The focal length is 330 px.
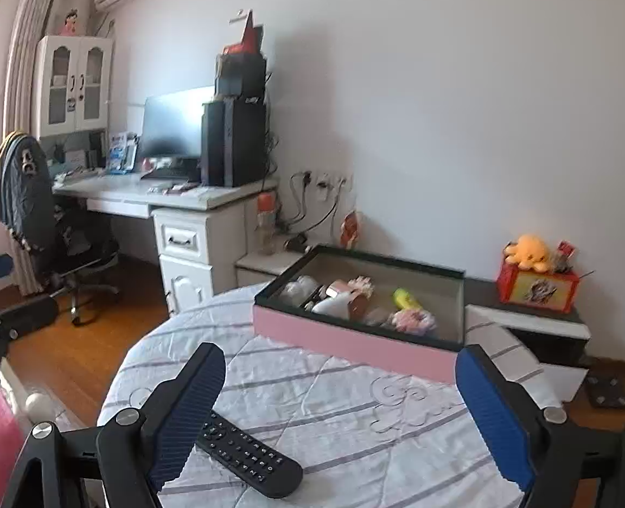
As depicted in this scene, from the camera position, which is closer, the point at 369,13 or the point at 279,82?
the point at 369,13

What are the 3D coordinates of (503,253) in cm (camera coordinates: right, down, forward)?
(84.4, -0.4, 131.3)

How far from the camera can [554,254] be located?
3.875ft

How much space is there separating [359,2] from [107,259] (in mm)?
1922

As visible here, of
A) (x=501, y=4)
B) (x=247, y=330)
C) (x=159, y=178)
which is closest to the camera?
(x=247, y=330)

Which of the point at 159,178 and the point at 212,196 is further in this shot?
the point at 159,178

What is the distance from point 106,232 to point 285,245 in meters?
1.147

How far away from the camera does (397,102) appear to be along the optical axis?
1.300m

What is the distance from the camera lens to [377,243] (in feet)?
5.031

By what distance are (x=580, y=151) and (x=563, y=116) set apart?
0.164m

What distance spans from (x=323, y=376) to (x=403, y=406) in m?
0.103

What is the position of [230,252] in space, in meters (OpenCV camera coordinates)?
(-0.338, -0.008, 1.350)

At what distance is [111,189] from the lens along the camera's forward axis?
1.466 metres

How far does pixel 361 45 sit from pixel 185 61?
1.039 m

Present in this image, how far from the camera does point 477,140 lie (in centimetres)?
122.2

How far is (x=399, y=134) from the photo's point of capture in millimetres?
1343

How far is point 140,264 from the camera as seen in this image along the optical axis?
2.283m

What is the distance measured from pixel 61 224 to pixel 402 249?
1.765 meters

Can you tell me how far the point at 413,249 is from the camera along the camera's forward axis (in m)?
1.478

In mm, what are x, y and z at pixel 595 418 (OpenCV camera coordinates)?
(1253, 741, 956)

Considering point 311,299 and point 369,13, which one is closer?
point 311,299

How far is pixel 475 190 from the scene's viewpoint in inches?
50.75

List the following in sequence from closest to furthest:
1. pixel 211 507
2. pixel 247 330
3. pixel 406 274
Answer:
1. pixel 211 507
2. pixel 247 330
3. pixel 406 274
